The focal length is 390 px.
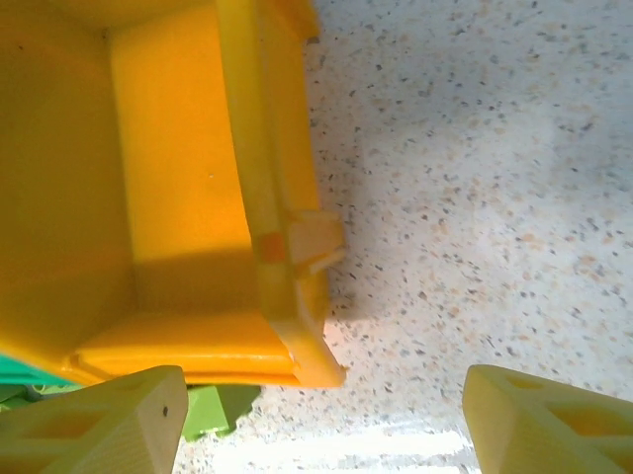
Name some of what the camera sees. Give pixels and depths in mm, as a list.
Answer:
- tabletop [495,148]: 151 mm

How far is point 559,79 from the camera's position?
14.3 cm

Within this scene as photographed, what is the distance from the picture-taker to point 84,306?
164mm

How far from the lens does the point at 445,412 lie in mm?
163

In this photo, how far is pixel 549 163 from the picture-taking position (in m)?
0.15

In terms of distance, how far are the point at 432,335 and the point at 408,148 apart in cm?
7.9

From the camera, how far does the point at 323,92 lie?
16.8 cm

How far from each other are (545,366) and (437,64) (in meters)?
0.13

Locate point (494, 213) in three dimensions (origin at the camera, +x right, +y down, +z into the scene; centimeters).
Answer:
(6.9, -1.1, 15.2)

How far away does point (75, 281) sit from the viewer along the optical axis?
0.531ft

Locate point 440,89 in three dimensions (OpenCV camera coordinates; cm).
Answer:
(4.9, -6.1, 15.5)

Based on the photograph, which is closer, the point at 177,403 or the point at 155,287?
the point at 177,403

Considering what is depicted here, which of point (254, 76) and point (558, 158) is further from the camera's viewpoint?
point (558, 158)

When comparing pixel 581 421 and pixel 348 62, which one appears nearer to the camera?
pixel 581 421

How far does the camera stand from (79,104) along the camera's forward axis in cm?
17.4

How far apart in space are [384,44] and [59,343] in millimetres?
177

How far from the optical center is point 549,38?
14.3cm

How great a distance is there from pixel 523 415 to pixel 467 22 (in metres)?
0.14
